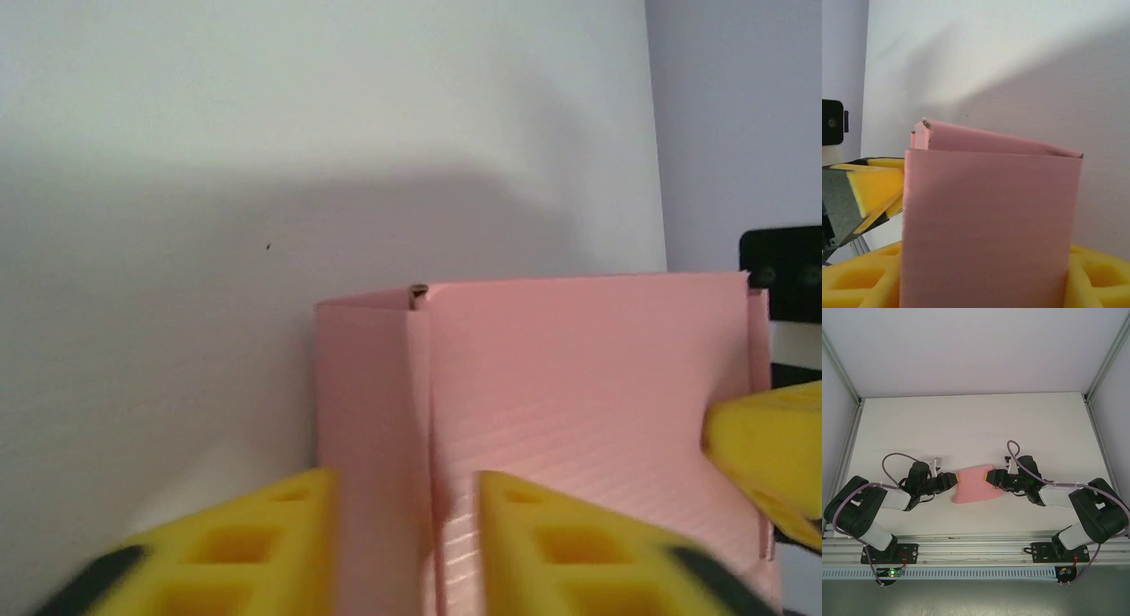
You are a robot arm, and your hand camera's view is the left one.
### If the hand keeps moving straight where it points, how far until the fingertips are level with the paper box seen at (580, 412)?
3.2 cm in the pointing direction.

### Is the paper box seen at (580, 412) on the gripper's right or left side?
It's right for the paper box seen at (580, 412).

